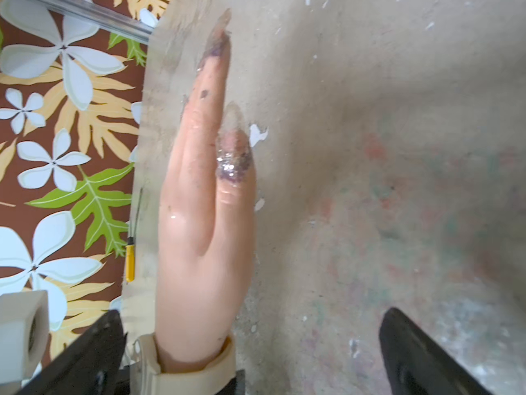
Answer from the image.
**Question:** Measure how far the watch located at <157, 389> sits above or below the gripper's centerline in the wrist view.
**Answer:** Down 6.8 centimeters

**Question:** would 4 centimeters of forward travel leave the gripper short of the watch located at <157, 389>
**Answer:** No

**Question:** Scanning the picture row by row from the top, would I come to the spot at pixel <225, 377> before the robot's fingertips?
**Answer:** No

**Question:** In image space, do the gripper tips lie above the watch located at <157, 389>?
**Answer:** Yes

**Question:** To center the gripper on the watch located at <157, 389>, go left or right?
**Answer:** Left

